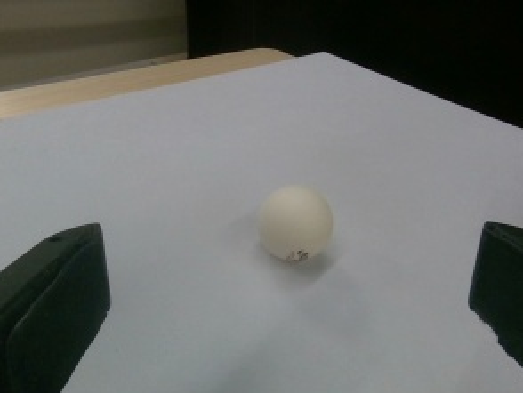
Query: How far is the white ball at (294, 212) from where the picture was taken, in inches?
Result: about 7.5 in
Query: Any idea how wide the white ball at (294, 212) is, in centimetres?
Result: about 3.6 cm
